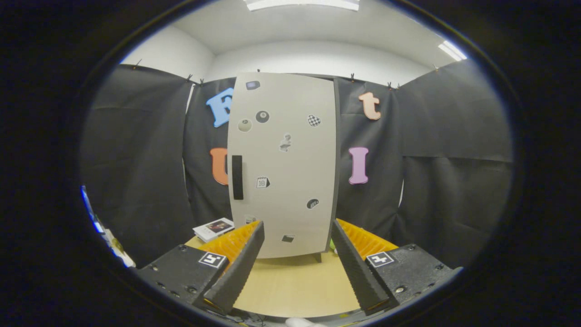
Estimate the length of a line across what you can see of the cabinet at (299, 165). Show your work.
Actual size: about 33.3 cm
Opposite edges: (226, 164), (339, 167)
Size in the image = sqrt((339 - 226)^2 + (167 - 164)^2) = 113 px
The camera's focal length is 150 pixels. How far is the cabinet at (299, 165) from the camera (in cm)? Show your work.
Depth = focal length * actual size / size in the image = 150 * 33.3 / 113 = 44.2 cm
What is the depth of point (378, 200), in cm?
105.0
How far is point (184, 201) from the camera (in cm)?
88.8
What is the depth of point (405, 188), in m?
0.984
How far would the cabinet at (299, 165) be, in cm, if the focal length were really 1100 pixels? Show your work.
Depth = focal length * actual size / size in the image = 1100 * 33.3 / 113 = 324.2 cm
